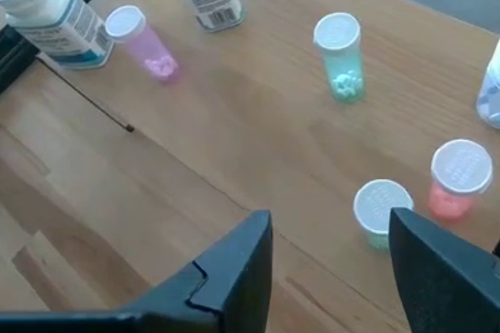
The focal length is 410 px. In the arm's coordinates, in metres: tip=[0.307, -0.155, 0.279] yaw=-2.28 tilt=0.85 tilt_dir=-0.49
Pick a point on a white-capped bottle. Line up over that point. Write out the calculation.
White-capped bottle: pixel (51, 15)
Where the gripper would land: (377, 296)
Gap right in the picture ≈ -0.211 m
Gap up in the picture ≈ 0.191 m
Picture right, in the arm's axes = (cos(yaw), sin(yaw)) = (cos(-2.28), sin(-2.28)) = (-0.651, -0.759)
Picture up, in the arm's axes = (-sin(yaw), cos(yaw)) = (0.759, -0.651)
Move = gap right · picture right + gap up · picture up = -0.211 · (-0.651, -0.759) + 0.191 · (0.759, -0.651) = (0.282, 0.036) m
New position = tip + move = (0.307, -0.155) + (0.282, 0.036) = (0.589, -0.119) m
Length of the move = √(0.282² + 0.036²) = 0.284 m
Lined up to begin with (within 0.02 m)? 0.284 ≥ 0.02, so no
